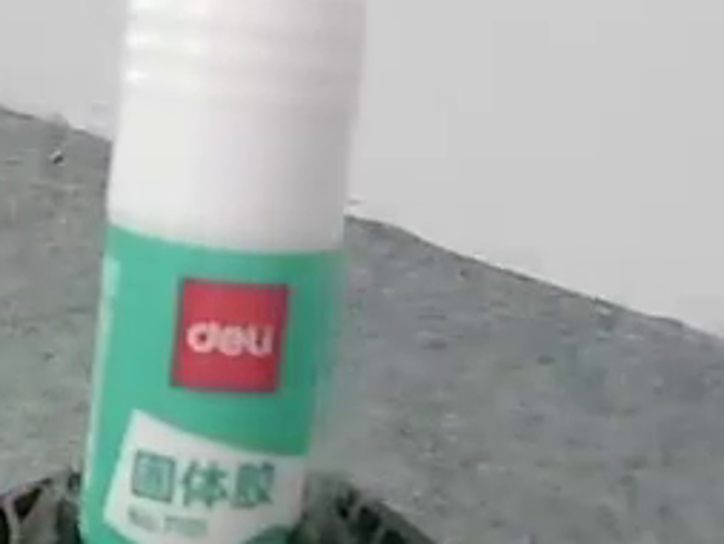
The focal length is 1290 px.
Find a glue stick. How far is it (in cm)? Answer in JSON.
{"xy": [244, 55], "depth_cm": 11.4}
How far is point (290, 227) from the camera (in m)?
0.117
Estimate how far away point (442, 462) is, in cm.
45.1
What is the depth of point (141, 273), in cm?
11.8
